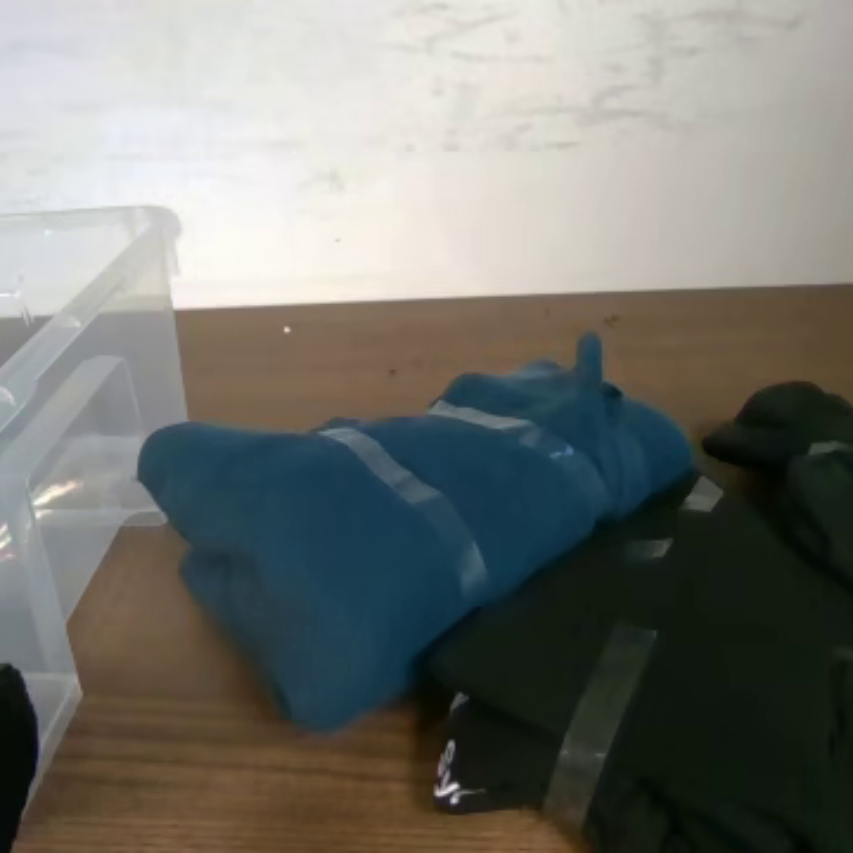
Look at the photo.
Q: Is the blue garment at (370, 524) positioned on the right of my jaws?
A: No.
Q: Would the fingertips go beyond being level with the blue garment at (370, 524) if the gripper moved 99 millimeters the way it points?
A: No.
